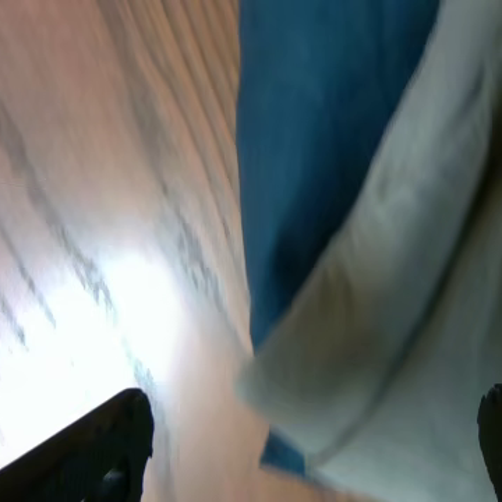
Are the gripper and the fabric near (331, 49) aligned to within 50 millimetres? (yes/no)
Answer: No
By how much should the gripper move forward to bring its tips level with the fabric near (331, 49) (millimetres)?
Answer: The approach-axis offset between the TCP and the fabric near (331, 49) is 84 millimetres.
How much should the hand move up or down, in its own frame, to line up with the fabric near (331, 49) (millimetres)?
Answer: The up/down offset of the fabric near (331, 49) from the tool axis, in the end effector's frame, is 67 millimetres up.
